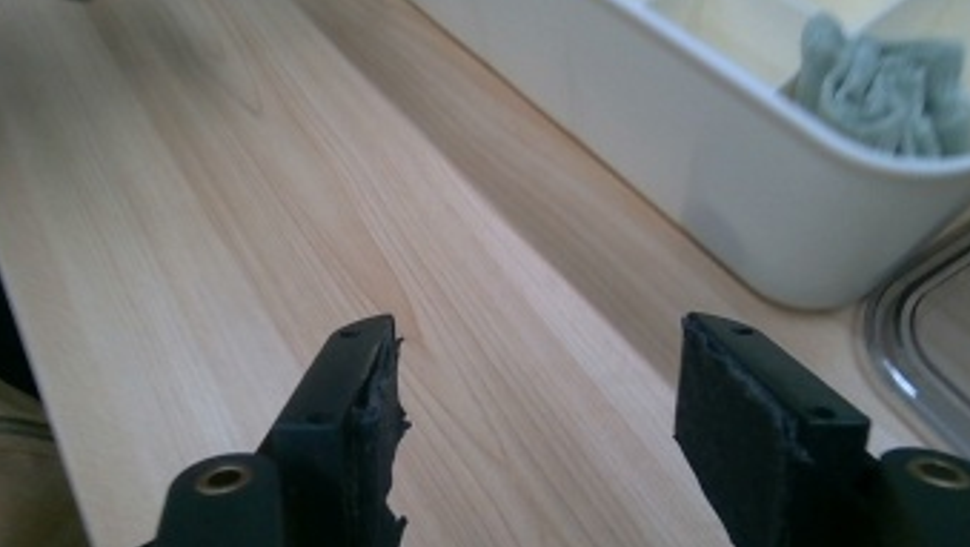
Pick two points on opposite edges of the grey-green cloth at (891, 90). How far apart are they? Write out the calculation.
Physical span ≈ 4.5 cm
Opposite edges: (800, 72), (966, 106)
Span in pixels = sqrt((966 - 800)^2 + (106 - 72)^2) = 169 px
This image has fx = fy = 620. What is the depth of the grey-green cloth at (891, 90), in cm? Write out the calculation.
Depth = focal length * physical span / span in pixels = 620 * 4.5 / 169 = 16.5 cm
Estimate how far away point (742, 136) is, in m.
0.161
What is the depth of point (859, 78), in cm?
16.9
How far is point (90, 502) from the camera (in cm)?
20.1
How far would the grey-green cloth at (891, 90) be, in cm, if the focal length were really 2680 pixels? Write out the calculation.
Depth = focal length * physical span / span in pixels = 2680 * 4.5 / 169 = 71.4 cm
